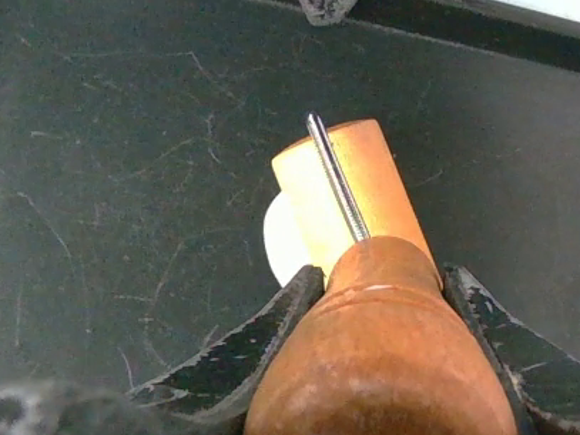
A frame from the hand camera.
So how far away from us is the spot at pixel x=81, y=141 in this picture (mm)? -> The depth is 254 millimeters.
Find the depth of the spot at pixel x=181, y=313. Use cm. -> The camera is 26.1 centimeters from the spot at pixel x=181, y=313.
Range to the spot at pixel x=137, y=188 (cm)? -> Approximately 25.6 centimeters.
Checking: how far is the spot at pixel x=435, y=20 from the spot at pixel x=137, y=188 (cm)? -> Close to 13.8 centimeters.
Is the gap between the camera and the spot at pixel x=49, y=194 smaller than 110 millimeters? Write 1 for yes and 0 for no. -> 0
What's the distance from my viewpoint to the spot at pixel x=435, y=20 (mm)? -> The spot at pixel x=435, y=20 sits about 242 millimeters away.
